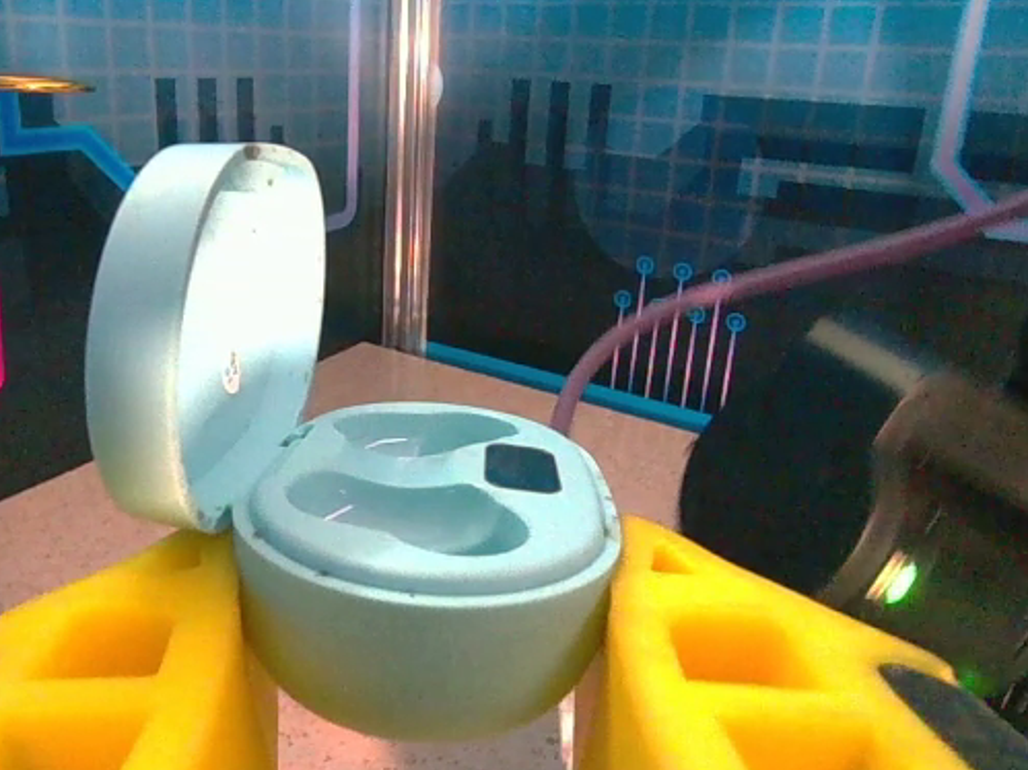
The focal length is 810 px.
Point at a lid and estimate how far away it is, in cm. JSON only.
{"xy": [204, 313], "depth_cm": 9.1}
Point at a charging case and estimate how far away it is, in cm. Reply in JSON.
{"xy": [388, 600], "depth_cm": 6.4}
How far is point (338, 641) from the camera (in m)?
0.07
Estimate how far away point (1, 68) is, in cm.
52.8
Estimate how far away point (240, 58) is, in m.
0.69
